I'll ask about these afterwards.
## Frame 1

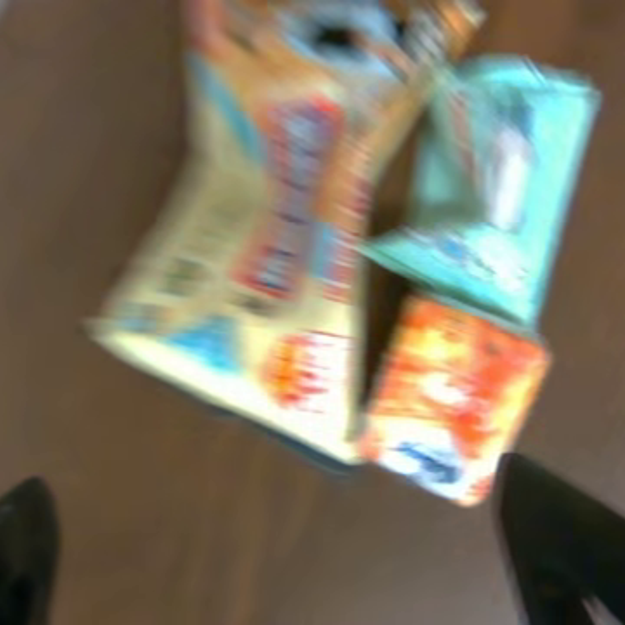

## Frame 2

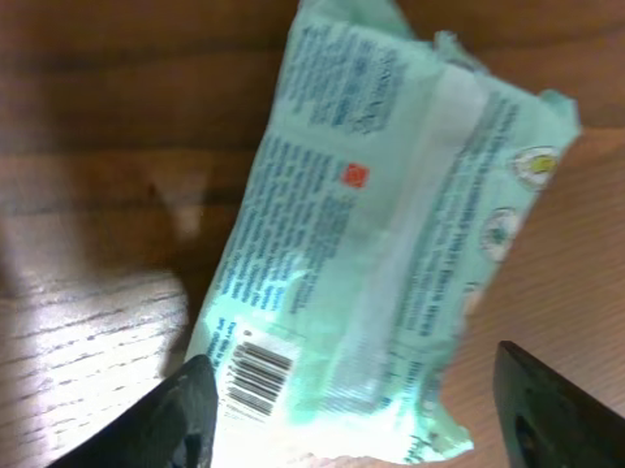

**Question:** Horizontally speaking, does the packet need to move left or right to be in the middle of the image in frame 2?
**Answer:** left

